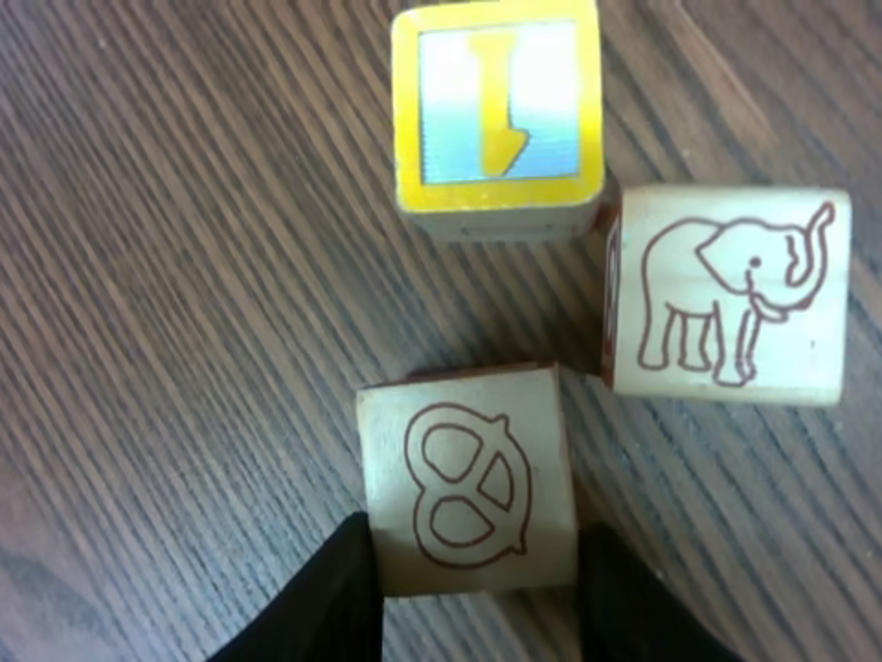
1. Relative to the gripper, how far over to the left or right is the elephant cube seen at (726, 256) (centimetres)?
right: 3.1 cm
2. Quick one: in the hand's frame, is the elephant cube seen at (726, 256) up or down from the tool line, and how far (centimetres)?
up: 4.7 cm
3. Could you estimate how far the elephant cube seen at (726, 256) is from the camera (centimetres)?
8.0 cm
